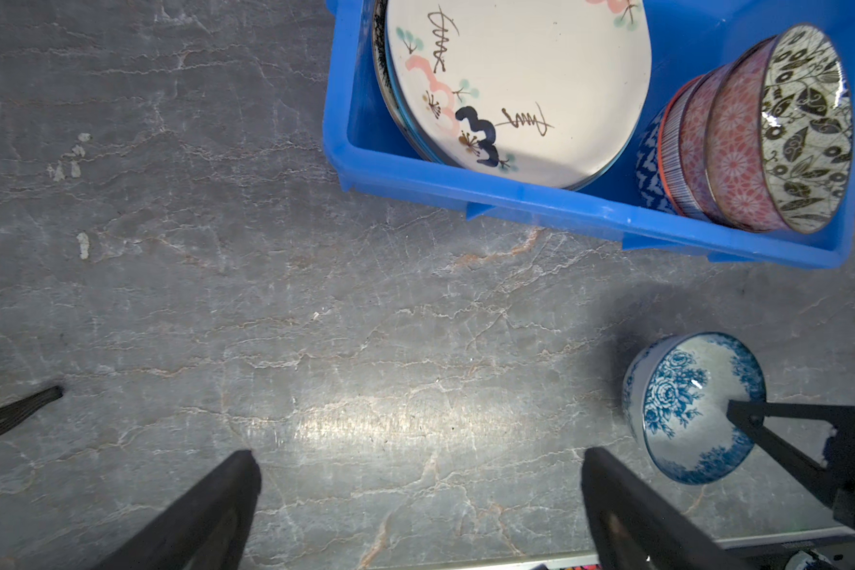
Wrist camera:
Is the cream floral plate located at (x=524, y=77) located at the right of the gripper, in this picture? Answer yes or no.
yes
how far ahead along the gripper direction is the cream floral plate located at (x=524, y=77)
In centimeters, please.
22 centimeters along the approach axis.
How far above or below the gripper's pointing line is the cream floral plate located at (x=524, y=77) in the wrist camera image? In centimeters, please.
Approximately 11 centimeters up.
